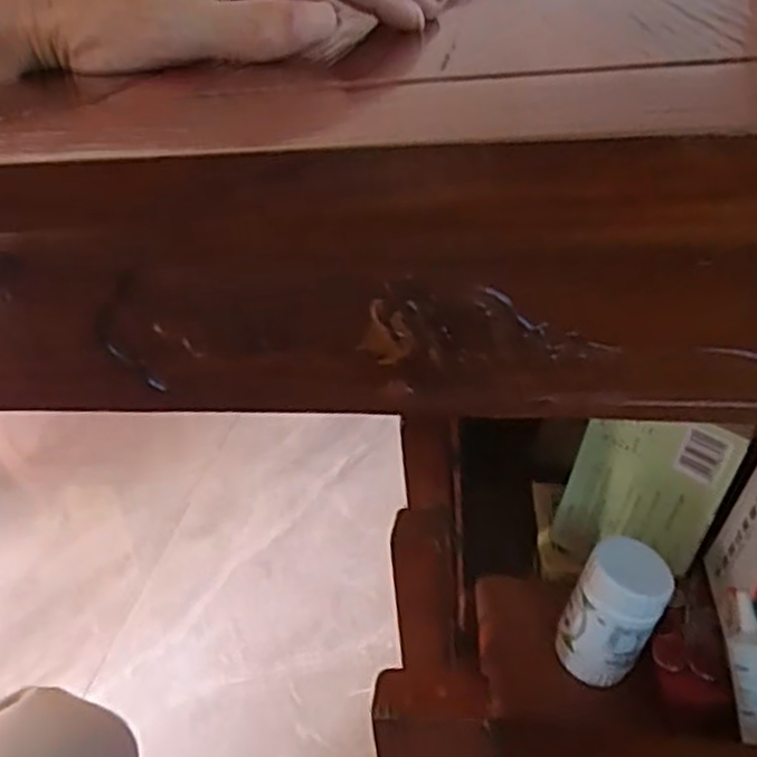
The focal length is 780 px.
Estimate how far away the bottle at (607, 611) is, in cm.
50.6
